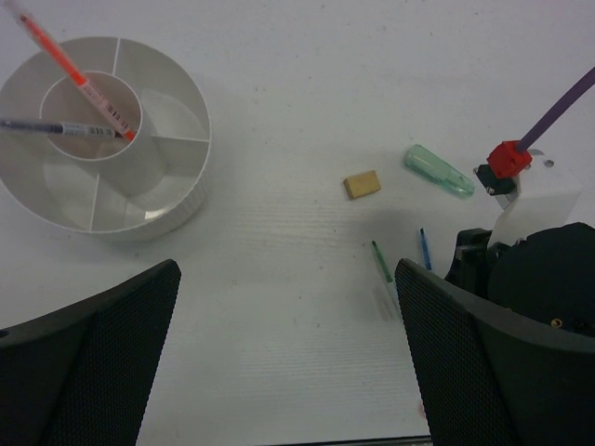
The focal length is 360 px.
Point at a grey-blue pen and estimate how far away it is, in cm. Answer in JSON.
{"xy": [37, 125], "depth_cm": 21.0}
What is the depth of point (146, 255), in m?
0.337
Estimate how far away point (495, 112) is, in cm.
42.9
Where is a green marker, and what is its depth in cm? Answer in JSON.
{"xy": [380, 257], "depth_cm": 37.2}
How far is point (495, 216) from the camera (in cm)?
40.7
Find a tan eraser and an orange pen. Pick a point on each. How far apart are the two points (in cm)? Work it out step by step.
Tan eraser: pixel (362, 184), depth ≈ 37.2 cm
Orange pen: pixel (84, 84), depth ≈ 23.1 cm
Difference across the image ≈ 20.7 cm
Depth difference = 37.2 − 23.1 = 14.1 cm
Total distance = √(difference across the image² + depth difference²) = √(20.7² + 14.1²) = 25.0 cm
